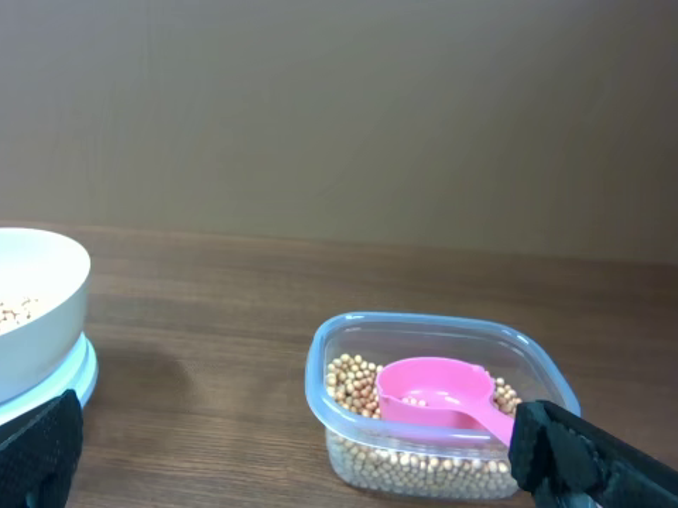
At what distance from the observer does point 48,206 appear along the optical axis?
605mm

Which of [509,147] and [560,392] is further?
[509,147]

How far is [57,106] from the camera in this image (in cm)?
54.9

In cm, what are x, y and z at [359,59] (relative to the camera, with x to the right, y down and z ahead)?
(2.3, -22.8, 53.8)

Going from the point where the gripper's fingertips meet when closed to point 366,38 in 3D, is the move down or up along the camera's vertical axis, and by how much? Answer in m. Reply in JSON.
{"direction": "up", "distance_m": 0.283}

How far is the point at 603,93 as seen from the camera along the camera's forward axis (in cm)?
56.4

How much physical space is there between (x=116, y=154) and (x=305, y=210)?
25.9cm

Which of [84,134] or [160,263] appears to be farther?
[84,134]

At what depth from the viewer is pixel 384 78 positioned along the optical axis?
1.797 feet

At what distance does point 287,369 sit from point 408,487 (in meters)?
0.149

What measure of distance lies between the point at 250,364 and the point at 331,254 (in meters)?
0.239

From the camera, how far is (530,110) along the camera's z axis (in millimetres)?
570

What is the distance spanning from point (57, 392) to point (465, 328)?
28.7 cm

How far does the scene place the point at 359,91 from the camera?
553 millimetres

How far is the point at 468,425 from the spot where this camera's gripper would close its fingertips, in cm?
19.2

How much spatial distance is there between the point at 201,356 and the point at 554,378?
0.272 m

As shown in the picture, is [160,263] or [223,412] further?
[160,263]

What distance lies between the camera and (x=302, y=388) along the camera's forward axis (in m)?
0.368

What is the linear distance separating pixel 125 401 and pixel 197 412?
0.057m

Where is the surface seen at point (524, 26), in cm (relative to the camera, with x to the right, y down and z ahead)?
(20.8, -25.7, 52.9)

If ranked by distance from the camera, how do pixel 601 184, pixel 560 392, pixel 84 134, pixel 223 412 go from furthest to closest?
pixel 601 184, pixel 84 134, pixel 223 412, pixel 560 392

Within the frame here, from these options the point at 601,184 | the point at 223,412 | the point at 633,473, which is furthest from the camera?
the point at 601,184

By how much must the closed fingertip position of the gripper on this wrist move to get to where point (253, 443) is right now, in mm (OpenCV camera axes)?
(-52, 97, 219)

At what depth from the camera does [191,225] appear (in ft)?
2.040

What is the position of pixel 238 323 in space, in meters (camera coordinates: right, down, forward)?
(-0.098, 0.068, 0.437)

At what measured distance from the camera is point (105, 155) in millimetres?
577

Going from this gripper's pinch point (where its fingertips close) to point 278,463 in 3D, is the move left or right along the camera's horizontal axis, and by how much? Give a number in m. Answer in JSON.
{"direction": "left", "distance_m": 0.033}
